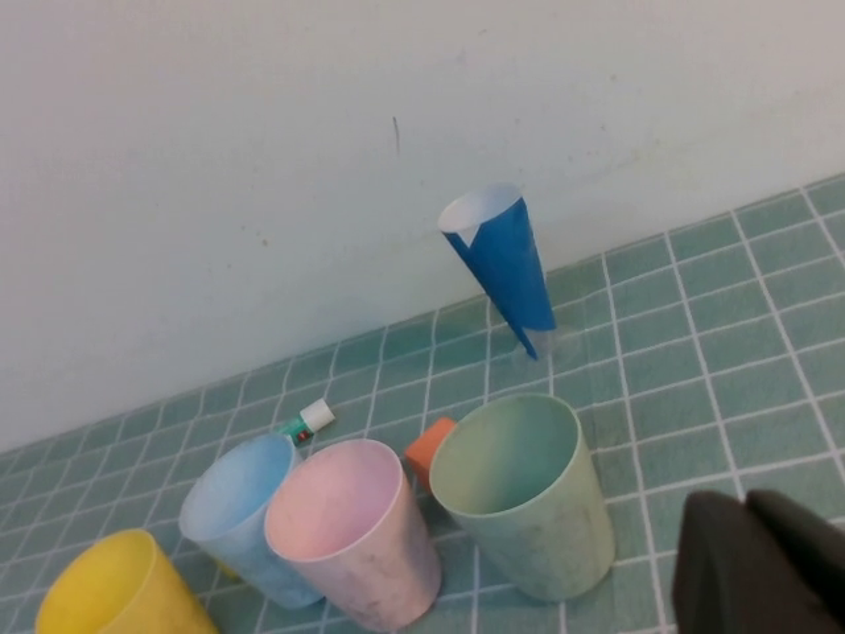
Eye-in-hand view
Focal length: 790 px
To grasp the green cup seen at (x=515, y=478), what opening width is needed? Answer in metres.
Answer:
0.068 m
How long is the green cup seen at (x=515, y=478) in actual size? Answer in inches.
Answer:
3.9 in
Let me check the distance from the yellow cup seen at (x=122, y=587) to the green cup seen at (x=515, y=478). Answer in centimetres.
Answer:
22.7 cm
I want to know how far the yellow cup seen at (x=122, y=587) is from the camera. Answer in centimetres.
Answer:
44.8 cm
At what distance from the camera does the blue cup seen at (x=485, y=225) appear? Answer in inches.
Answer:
18.4 in
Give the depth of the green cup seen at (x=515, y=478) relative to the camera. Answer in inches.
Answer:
16.4 in
